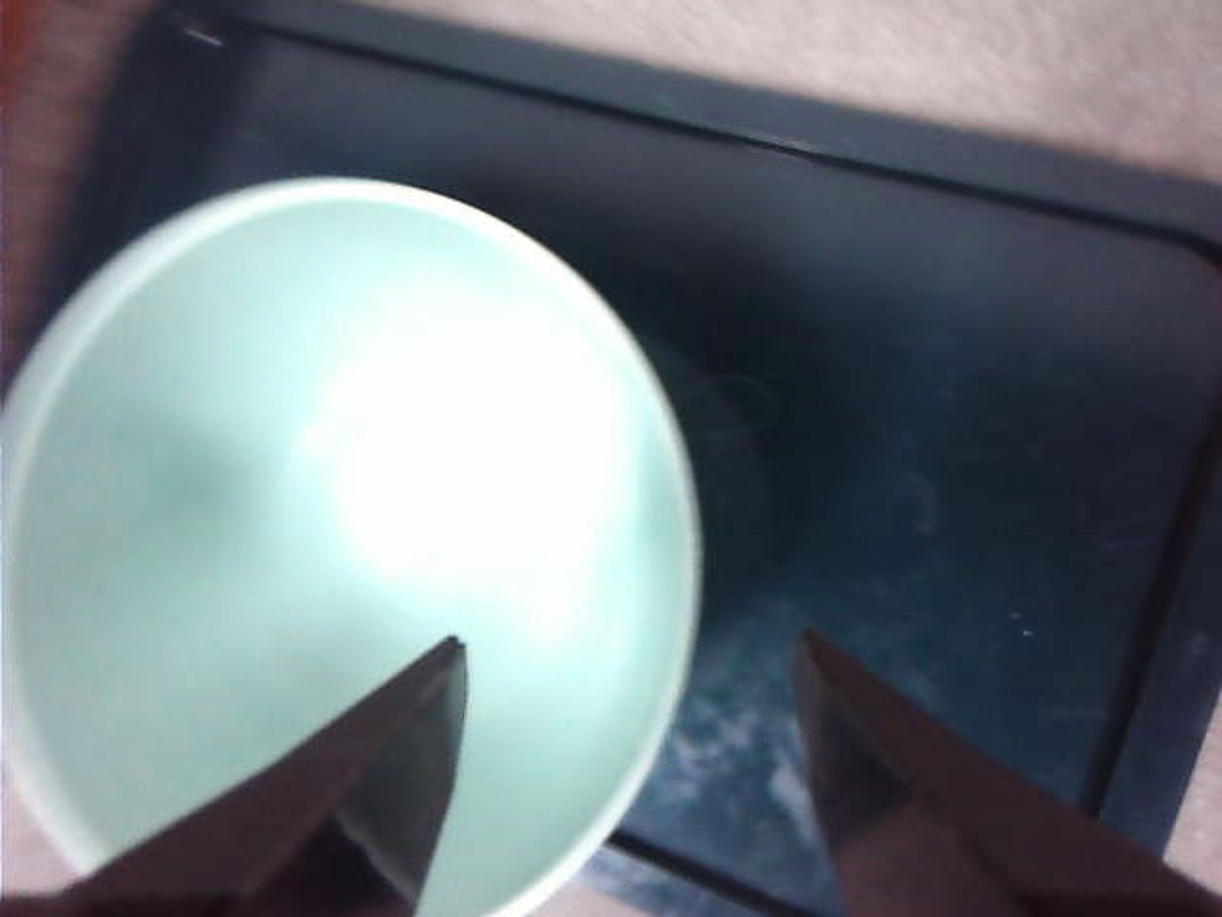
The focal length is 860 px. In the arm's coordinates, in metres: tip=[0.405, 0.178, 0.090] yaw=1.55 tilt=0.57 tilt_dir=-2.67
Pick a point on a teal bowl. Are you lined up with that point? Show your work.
Teal bowl: pixel (337, 428)
Where the gripper would land: (646, 657)
Error right in the picture ≈ -0.076 m
Error up in the picture ≈ 0.041 m
Picture right, in the arm's axes = (cos(yaw), sin(yaw)) = (cos(1.55), sin(1.55)) = (0.021, 1.000)
Picture up, in the arm's axes = (-sin(yaw), cos(yaw)) = (-1.000, 0.021)
Move = error right × picture right + error up × picture up = -0.076 × (0.021, 1.000) + 0.041 × (-1.000, 0.021) = (-0.043, -0.075) m
New position = tip + move = (0.405, 0.178) + (-0.043, -0.075) = (0.362, 0.103) m
Length of the move = √((-0.043)² + (-0.075)²) = 0.086 m
Lined up (within 0.02 m)? 0.086 ≥ 0.02, so no
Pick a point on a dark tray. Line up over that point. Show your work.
Dark tray: pixel (930, 342)
Where the gripper would land: (646, 657)
Error right in the picture ≈ 0.044 m
Error up in the picture ≈ 0.057 m
Picture right, in the arm's axes = (cos(yaw), sin(yaw)) = (cos(1.55), sin(1.55)) = (0.021, 1.000)
Picture up, in the arm's axes = (-sin(yaw), cos(yaw)) = (-1.000, 0.021)
Move = error right × picture right + error up × picture up = 0.044 × (0.021, 1.000) + 0.057 × (-1.000, 0.021) = (-0.056, 0.045) m
New position = tip + move = (0.405, 0.178) + (-0.056, 0.045) = (0.349, 0.223) m
Length of the move = √((-0.056)² + 0.045²) = 0.072 m
Lined up before moving (within 0.02 m)? 0.072 ≥ 0.02, so no
